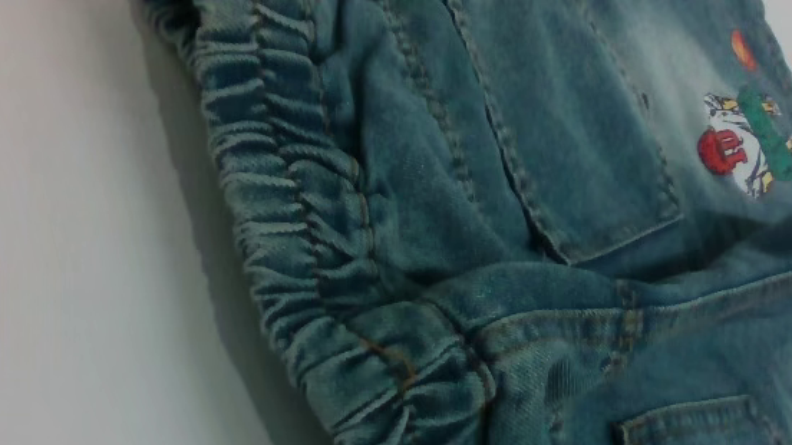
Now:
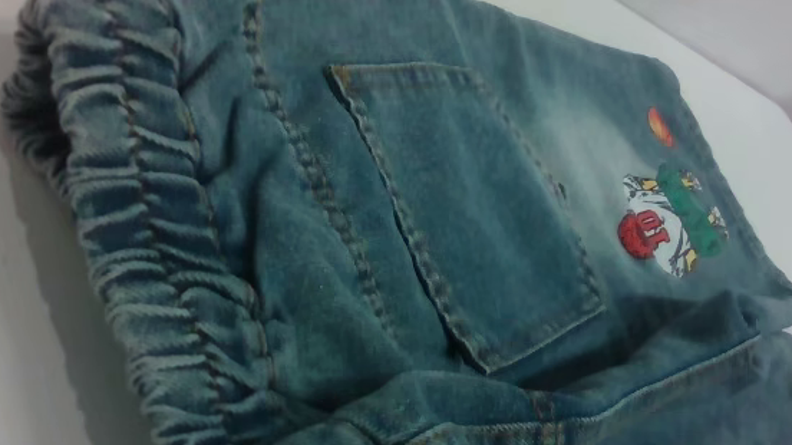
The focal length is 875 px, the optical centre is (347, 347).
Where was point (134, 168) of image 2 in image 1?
[254, 45]
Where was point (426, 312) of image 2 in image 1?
[513, 204]
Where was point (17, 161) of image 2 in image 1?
[150, 33]
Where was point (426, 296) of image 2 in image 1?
[512, 190]
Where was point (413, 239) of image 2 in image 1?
[502, 133]
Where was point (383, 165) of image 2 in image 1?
[476, 60]
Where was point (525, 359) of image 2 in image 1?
[605, 262]
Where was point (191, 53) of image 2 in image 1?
out of view
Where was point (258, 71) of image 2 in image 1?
out of view
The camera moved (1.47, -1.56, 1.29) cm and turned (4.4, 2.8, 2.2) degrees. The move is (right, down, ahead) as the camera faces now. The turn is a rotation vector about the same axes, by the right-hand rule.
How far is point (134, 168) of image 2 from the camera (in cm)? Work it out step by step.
Match in image 1: (254, 45)
Lens distortion: small
Without the rotation = (254, 45) rotated by (-4.4, -2.8, -2.2) degrees = (203, 121)
Parallax in x = 203 - 134 = 69 px
Pixels from centre = 203 - 347 = -144 px
Depth = (focal length × move right - pixels from centre × move ahead) / parallax = (875 × 1.47 - (-144) × 1.29) / 69 = (1286.25 - (-185.76)) / 69 = 1472.01 / 69 = 21.3 cm
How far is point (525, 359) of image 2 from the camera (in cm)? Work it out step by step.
Match in image 1: (605, 262)
Lens distortion: small
Without the rotation = (605, 262) rotated by (-4.4, -2.8, -2.2) degrees = (556, 321)
Parallax in y = 321 - 359 = -38 px
Pixels from centre = 321 - 347 = -26 px
Depth = (focal length × move down - pixels from centre × move ahead) / parallax = (875 × (-1.56) - (-26) × 1.29) / (-38) = (-1365 - (-33.54)) / (-38) = -1331.46 / (-38) = 35.0 cm
